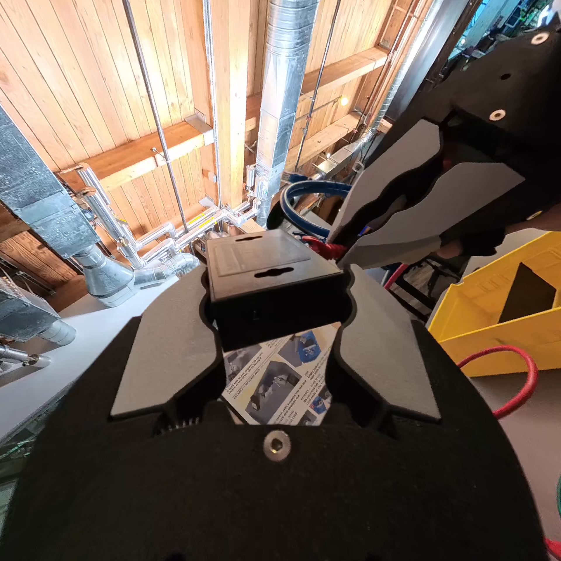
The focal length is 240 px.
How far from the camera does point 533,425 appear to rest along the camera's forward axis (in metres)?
0.317

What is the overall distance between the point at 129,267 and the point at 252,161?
8.381 feet

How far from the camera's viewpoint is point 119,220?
2309 millimetres

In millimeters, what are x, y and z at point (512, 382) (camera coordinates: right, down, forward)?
(382, 168, 387)

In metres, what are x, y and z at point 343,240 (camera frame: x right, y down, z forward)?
(0.041, -0.026, 0.153)

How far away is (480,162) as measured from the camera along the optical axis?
117 mm

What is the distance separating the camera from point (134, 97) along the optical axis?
213.2 cm

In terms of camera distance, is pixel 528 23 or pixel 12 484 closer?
pixel 12 484

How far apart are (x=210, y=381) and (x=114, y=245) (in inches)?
143.20

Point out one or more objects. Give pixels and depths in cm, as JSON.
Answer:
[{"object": "black switch", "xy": [273, 291], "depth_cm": 8.8}, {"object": "printed sheet", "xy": [279, 379], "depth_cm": 51.6}]

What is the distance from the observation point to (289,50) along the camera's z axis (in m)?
2.044

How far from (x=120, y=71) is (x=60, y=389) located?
9.649 ft

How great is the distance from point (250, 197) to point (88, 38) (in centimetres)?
212.2

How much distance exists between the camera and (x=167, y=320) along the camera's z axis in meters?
0.086

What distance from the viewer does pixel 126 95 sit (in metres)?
2.079

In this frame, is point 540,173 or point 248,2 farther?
point 248,2

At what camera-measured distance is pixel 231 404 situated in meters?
0.490

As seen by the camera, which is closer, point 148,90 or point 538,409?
point 538,409
